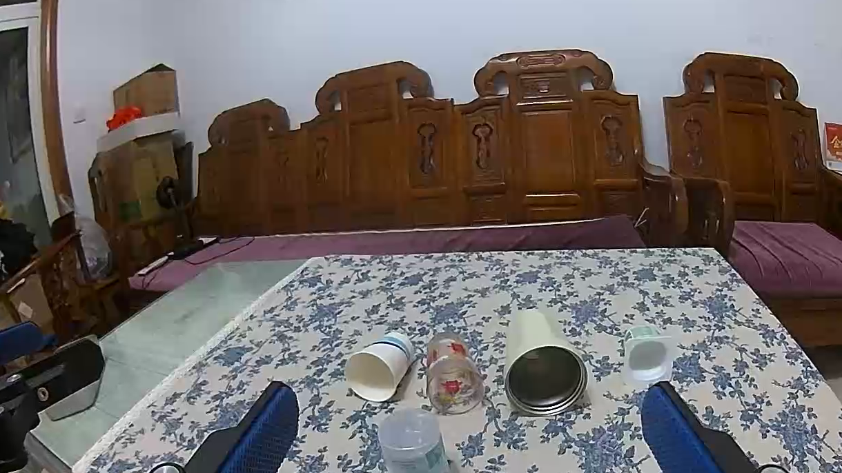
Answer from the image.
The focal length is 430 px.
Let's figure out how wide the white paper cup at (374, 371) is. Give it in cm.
About 6.4 centimeters
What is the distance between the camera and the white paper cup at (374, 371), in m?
About 0.499 meters
